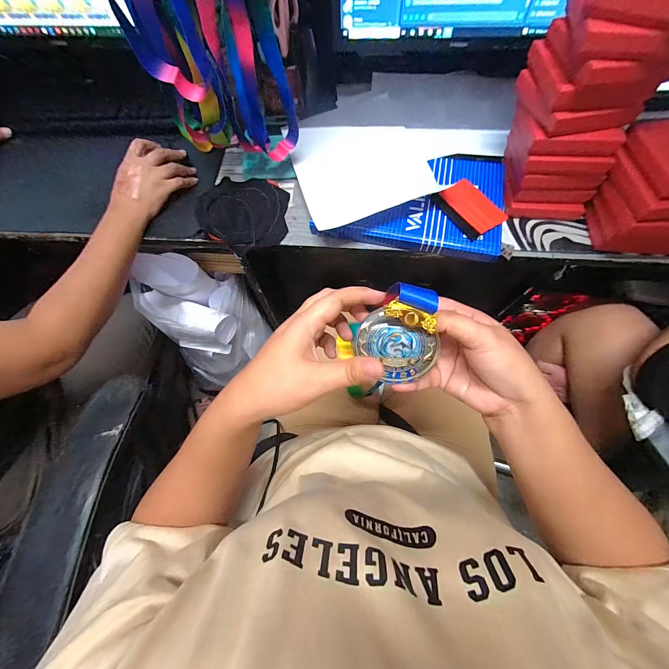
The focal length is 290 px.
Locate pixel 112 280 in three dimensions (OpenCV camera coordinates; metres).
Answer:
(-0.332, -0.080, 0.440)

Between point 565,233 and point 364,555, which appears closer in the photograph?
point 364,555

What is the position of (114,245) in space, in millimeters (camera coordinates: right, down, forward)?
(-327, -132, 438)

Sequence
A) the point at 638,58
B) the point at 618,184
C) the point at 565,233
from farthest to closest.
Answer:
the point at 565,233 > the point at 618,184 > the point at 638,58

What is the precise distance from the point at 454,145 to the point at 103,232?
577 millimetres

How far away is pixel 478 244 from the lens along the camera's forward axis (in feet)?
1.423

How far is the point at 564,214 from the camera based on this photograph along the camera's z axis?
0.457 metres

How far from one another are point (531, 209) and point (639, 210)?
12.4 cm

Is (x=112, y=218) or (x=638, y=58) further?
(x=112, y=218)

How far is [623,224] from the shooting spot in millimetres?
398

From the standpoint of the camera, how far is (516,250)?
1.489 feet

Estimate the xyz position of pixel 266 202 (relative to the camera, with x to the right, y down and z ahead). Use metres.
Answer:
(-0.113, -0.219, 0.489)

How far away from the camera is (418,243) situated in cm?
44.7

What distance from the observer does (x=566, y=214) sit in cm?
45.5

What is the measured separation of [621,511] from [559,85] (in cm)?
45.7

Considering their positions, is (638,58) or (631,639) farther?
(638,58)

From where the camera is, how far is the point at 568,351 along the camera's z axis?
0.613 m

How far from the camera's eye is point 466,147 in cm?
50.2

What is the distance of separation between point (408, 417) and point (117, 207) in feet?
1.988

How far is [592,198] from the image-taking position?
1.482 feet

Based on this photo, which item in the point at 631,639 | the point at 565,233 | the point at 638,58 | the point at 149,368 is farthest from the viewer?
the point at 149,368

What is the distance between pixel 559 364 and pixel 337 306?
62.6 centimetres

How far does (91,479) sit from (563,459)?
51.1 cm
